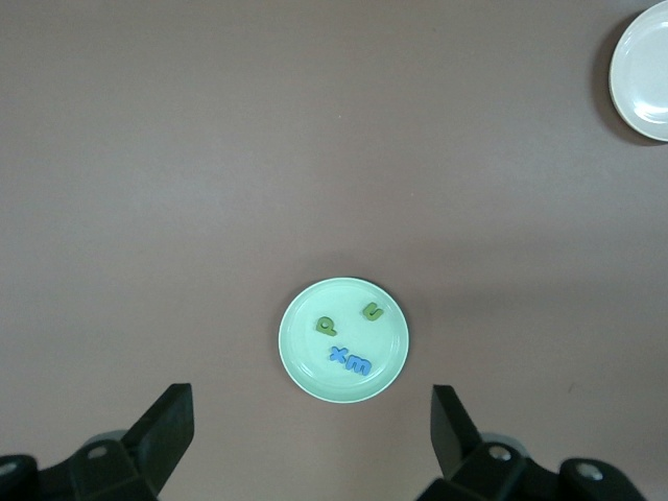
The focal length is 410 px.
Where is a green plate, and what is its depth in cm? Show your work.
Position in the image: (303, 371)
Endpoints: (278, 340), (409, 340)
Size in pixels = 409 − 278 = 131 px
Actual size ≈ 20.2 cm
Distance from the camera = focal length × actual size ÷ size in pixels = 410 × 20.2 ÷ 131 = 63.2 cm
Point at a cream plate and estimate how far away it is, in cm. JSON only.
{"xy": [642, 73], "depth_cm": 59.1}
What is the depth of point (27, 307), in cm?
64.1
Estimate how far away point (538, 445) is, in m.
0.665
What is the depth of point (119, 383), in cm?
65.5
